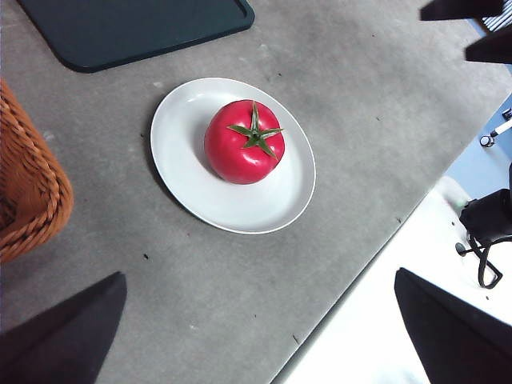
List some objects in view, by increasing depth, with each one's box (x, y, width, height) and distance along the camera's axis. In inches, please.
1. brown wicker basket: [0, 79, 73, 183], 10.0 in
2. red tomato: [204, 100, 81, 84], 13.4 in
3. dark green tray: [18, 0, 236, 73], 14.8 in
4. white plate: [150, 78, 166, 156], 15.1 in

